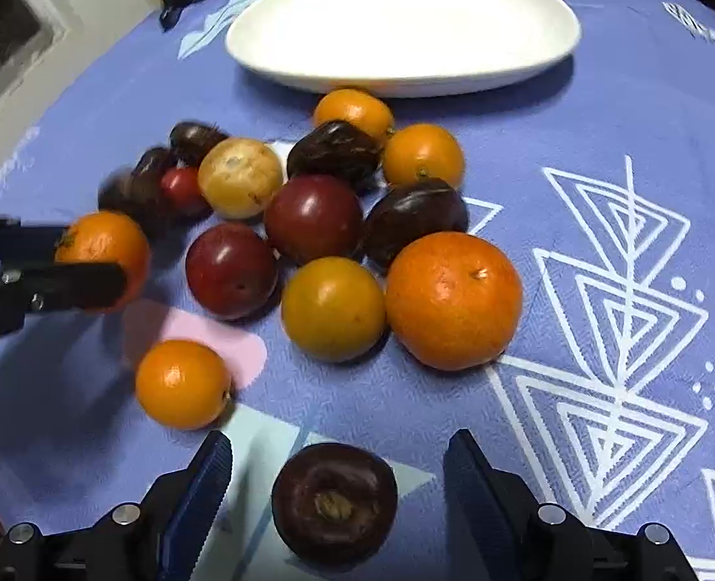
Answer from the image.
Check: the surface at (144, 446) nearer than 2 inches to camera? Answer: no
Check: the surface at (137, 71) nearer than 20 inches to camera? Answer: yes
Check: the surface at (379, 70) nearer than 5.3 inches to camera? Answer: no
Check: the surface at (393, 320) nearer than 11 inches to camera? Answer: yes
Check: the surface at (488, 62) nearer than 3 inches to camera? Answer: no
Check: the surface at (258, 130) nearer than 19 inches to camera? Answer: yes
